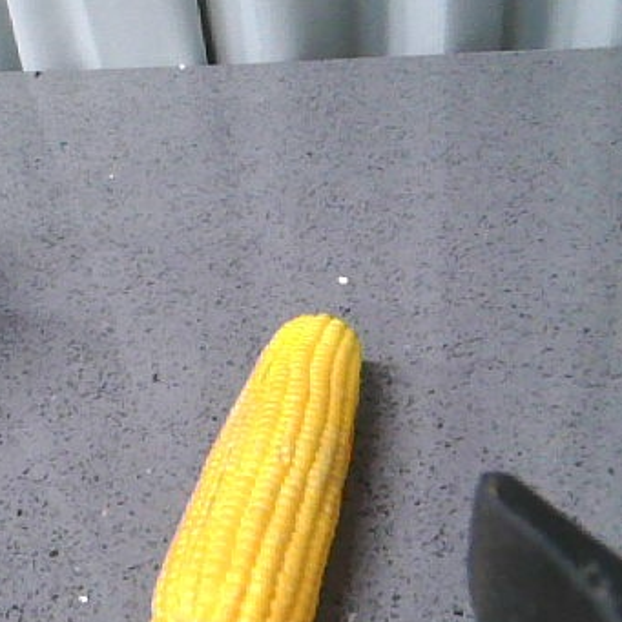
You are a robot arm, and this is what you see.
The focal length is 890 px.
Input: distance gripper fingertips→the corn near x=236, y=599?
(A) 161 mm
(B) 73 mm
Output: A
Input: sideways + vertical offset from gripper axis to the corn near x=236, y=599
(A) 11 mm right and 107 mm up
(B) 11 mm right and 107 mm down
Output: B
